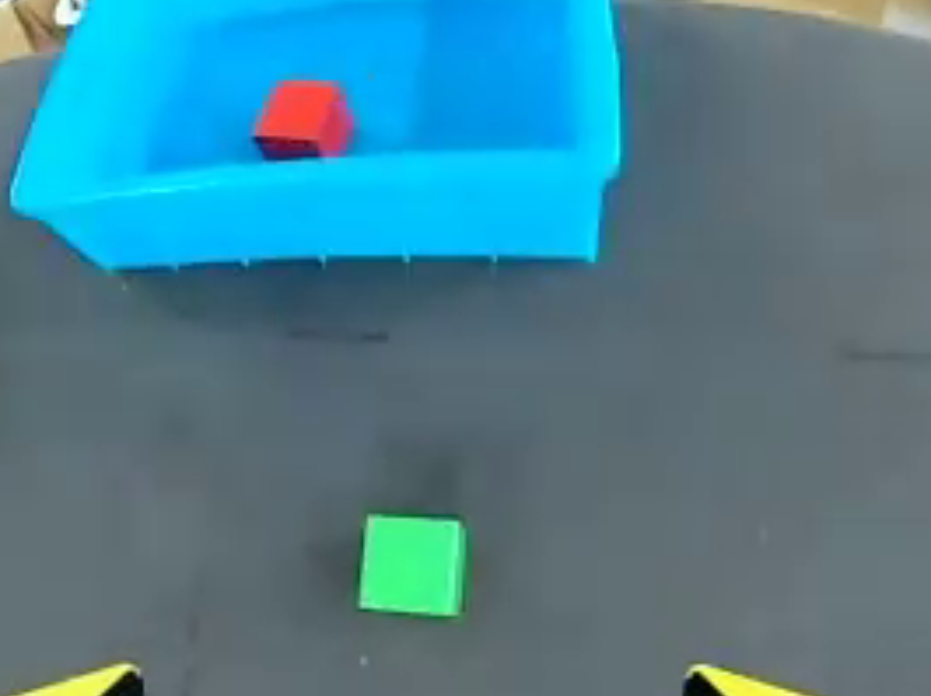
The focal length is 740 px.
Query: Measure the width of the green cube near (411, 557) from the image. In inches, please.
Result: ~1.2 inches
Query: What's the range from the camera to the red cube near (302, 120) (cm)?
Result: ~27.5 centimeters
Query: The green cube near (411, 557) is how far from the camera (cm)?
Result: ~22.5 centimeters
